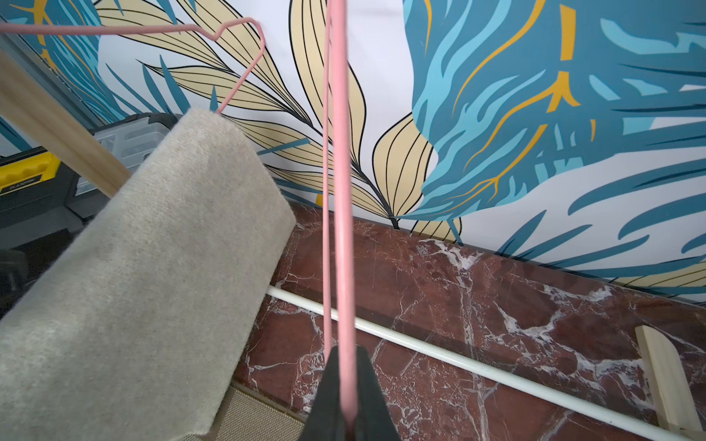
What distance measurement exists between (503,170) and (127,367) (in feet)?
1.379

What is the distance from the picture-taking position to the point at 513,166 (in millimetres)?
296

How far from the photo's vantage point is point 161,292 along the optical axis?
0.216 metres

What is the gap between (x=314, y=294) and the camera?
0.390m

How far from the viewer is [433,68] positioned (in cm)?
25.1

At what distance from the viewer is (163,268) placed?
21.4cm

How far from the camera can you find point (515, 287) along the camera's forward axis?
0.366 meters

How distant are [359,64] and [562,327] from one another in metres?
0.407

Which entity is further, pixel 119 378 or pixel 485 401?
pixel 485 401

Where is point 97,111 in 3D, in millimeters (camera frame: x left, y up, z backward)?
(526, 207, -520)

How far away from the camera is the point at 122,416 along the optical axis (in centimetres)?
20.4

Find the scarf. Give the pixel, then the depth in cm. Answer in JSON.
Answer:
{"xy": [153, 266], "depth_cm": 20.7}

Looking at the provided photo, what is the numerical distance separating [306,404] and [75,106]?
68.7 cm

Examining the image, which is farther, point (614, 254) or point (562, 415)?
point (614, 254)

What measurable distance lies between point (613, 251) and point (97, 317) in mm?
564

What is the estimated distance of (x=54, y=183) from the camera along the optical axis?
31.7cm

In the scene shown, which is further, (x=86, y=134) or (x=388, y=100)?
(x=388, y=100)

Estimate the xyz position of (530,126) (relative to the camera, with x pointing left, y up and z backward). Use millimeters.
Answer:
(-192, 88, -259)
